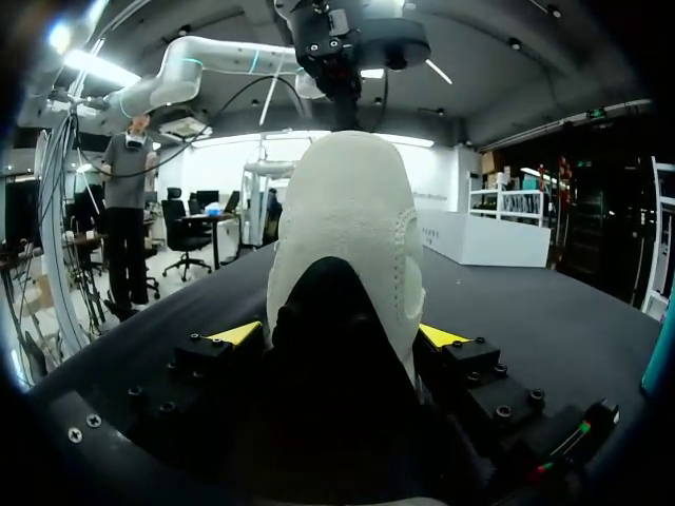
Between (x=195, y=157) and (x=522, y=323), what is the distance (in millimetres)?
6243

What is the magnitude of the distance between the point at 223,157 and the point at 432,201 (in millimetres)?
4940

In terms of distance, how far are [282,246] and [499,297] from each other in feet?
0.893

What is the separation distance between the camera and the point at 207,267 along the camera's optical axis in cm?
252.9

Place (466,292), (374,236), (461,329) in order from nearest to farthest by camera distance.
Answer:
(374,236)
(461,329)
(466,292)

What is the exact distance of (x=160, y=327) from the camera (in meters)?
0.127

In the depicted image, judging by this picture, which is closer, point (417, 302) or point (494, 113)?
point (417, 302)

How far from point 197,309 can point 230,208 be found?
2.234 metres

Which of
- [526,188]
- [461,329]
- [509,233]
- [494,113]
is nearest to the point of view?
[461,329]

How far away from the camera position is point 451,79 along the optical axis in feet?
8.531

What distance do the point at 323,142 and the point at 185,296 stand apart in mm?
206

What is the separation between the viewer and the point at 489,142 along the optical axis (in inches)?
144.68

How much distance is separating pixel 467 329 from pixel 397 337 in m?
0.120

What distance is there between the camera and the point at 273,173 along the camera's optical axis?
184.1 centimetres

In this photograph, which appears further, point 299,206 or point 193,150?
point 193,150

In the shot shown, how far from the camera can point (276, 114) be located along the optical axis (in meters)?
4.357

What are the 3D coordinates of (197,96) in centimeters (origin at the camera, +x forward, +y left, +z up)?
(328.5, 309.6, 333.7)

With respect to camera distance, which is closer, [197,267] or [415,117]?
[197,267]

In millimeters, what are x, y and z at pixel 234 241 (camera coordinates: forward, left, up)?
(2407, 1219, 81)

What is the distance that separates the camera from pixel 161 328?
126 mm

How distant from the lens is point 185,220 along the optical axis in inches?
66.57

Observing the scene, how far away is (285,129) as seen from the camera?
14.586 feet

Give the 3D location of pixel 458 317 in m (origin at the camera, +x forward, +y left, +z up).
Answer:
(0.183, -0.113, -0.065)
